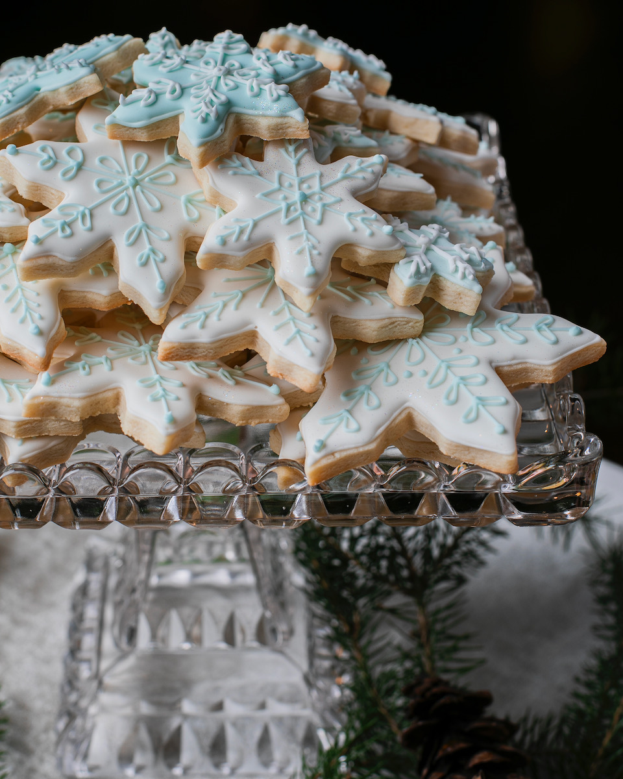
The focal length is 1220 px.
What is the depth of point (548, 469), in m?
0.370
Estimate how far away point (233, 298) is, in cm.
37.5
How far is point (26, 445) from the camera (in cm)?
37.7
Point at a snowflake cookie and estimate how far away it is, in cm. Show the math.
Location: (443, 385)
Edges: (303, 437), (585, 330)
Apparent size = √((585 − 303)² + (437 − 330)²) = 302 px
Real size ≈ 9.3 cm
Depth = focal length × real size ÷ apparent size = 1220 × 9.3 ÷ 302 = 37.6 cm
